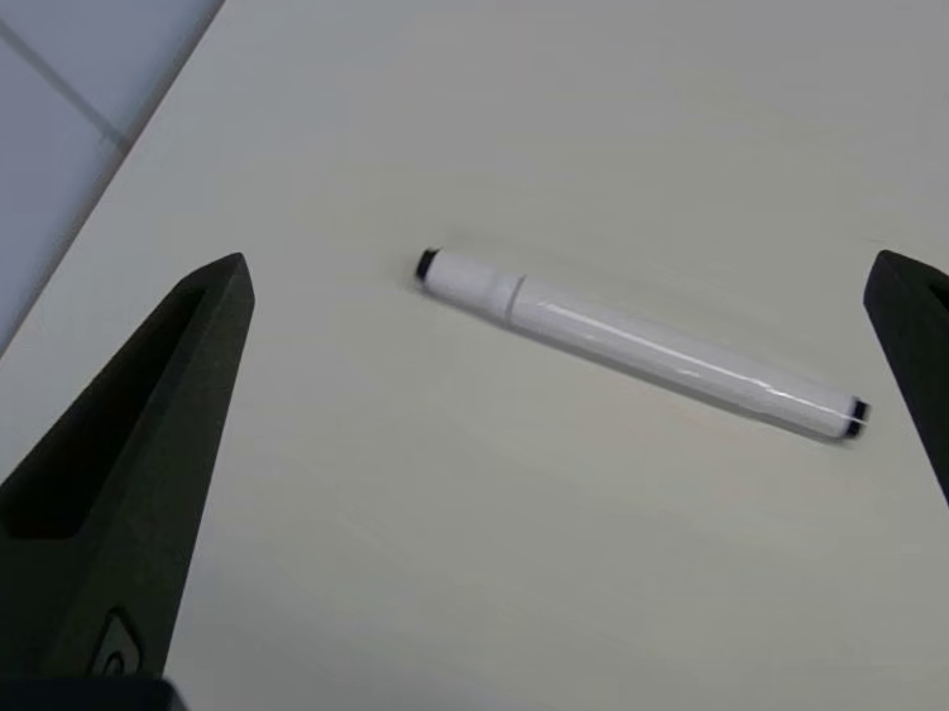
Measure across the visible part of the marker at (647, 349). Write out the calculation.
Physical size ≈ 16.0 cm
Opposite edges: (418, 265), (862, 428)
Apparent size = √((862 − 418)² + (428 − 265)²) = 473 px
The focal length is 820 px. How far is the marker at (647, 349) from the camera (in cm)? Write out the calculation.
Depth = focal length × physical size ÷ apparent size = 820 × 16.0 ÷ 473 = 27.7 cm
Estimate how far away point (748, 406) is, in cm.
26.7
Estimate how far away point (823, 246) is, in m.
0.286
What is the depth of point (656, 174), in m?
0.303
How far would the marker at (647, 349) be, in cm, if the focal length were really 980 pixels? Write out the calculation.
Depth = focal length × physical size ÷ apparent size = 980 × 16.0 ÷ 473 = 33.2 cm
